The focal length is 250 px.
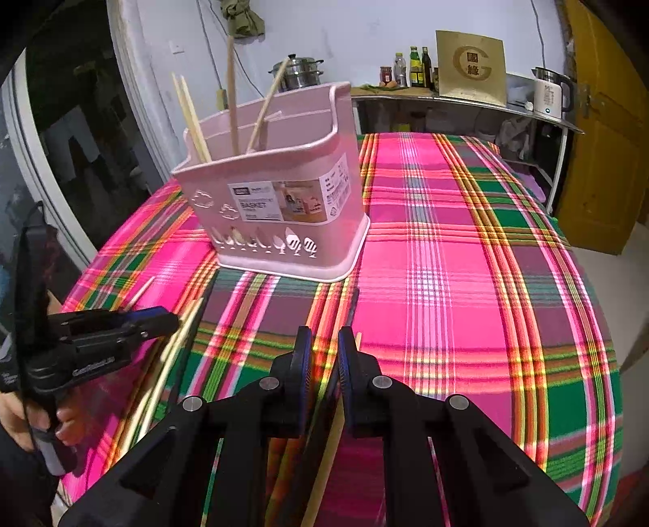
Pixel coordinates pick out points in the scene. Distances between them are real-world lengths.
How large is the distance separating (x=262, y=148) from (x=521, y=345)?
24.2cm

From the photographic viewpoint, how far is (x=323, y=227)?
0.550ft

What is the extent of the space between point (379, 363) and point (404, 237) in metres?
0.122

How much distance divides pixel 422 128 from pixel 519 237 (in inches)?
49.00

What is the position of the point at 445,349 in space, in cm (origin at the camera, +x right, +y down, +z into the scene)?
(7.8, 4.9, 14.0)

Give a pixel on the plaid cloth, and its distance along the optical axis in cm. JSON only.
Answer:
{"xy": [467, 284], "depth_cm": 16.9}

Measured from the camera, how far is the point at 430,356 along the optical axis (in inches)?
5.49

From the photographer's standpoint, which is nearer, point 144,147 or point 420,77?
point 420,77

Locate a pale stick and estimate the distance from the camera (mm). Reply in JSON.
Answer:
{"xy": [329, 454], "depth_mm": 110}

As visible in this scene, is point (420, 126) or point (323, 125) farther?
point (420, 126)

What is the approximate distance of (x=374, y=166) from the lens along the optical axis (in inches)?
13.49

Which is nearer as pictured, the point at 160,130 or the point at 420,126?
the point at 160,130

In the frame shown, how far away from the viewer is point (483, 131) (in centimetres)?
99.8

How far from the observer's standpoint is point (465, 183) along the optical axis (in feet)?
0.888

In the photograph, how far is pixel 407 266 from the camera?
194 mm

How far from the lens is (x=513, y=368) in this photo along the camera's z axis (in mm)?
116

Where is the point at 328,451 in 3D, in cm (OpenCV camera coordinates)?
(0.3, 9.9, 11.2)

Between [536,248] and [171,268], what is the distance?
39.6cm

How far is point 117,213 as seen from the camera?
2191 mm
